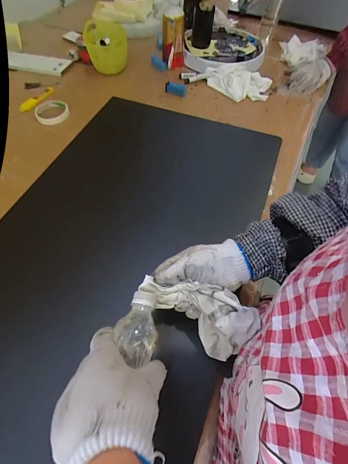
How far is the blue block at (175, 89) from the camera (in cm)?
77.0
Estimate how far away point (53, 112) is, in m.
0.72
